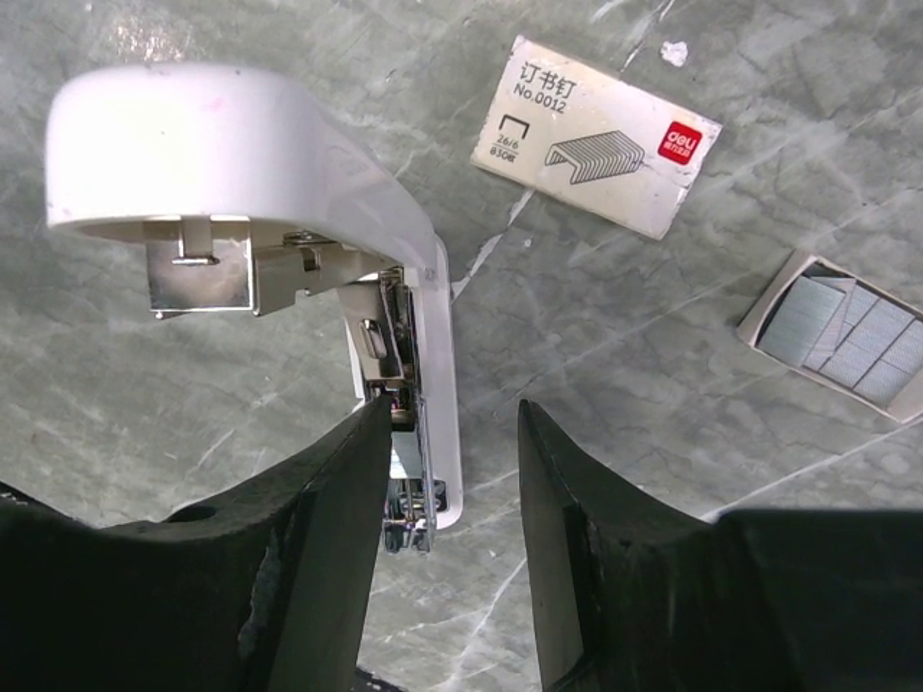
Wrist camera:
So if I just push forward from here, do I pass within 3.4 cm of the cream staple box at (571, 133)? no
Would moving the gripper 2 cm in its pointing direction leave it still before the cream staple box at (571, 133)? yes
